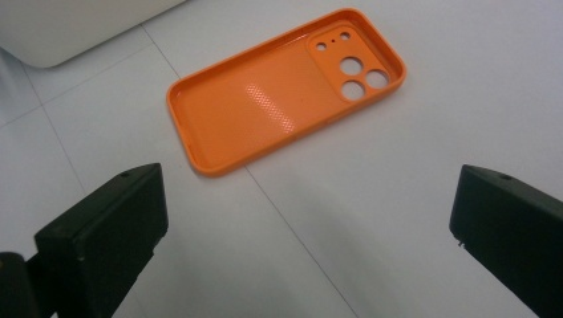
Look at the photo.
> Report the depth value at the orange rubbery phone case. I need it in centimetres. Reply in plain English.
I'd estimate 20.5cm.
> how long is the orange rubbery phone case actually, not in the image
I need it in centimetres. Reply in plain English.
It's about 15.6cm long.
